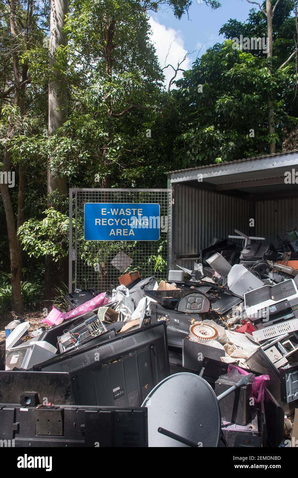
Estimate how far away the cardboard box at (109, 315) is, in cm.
424.2
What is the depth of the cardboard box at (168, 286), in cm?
503.1
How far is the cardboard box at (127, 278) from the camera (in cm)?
574.6
